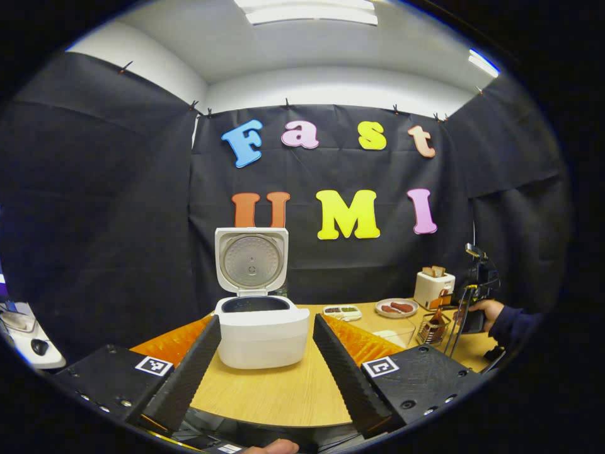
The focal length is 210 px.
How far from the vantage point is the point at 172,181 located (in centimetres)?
94.3

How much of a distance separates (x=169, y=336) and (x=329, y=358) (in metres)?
0.104

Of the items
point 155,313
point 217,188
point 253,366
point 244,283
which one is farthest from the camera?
point 217,188

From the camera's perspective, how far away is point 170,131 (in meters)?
0.882

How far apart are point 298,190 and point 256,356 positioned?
968 mm

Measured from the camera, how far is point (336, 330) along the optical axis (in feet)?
0.395

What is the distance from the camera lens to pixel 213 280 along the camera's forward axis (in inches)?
42.66

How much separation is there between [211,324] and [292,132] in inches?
51.78

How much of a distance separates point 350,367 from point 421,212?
1.207 meters

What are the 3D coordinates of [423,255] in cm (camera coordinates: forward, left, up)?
(101.0, -70.9, -17.7)

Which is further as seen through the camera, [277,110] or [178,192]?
[277,110]

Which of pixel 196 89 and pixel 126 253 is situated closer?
pixel 126 253

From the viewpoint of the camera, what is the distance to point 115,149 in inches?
21.11

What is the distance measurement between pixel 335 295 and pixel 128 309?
1.045m

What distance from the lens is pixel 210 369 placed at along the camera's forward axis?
12.92 inches

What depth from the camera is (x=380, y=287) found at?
0.999 m

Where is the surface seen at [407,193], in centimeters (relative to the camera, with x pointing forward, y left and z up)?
(106.9, -63.1, 22.5)

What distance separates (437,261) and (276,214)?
1021 millimetres

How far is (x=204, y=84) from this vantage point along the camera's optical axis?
1.639m

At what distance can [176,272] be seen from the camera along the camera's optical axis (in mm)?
928

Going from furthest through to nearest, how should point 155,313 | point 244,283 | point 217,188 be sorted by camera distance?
point 217,188, point 155,313, point 244,283

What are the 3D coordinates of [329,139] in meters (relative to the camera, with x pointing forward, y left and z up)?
(1.163, -0.190, 0.631)

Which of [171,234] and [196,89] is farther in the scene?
[196,89]
